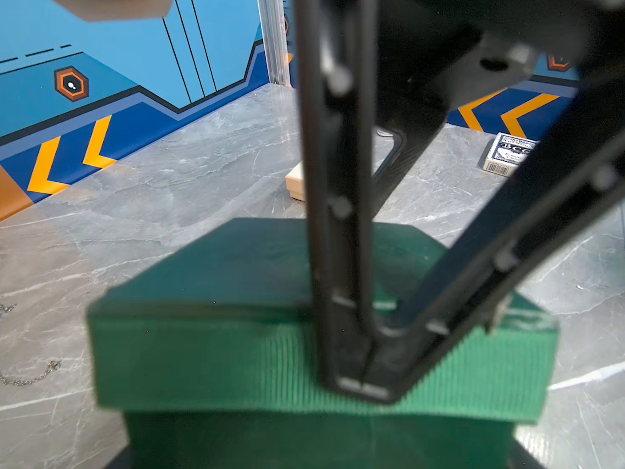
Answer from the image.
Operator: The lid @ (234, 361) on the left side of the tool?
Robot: yes
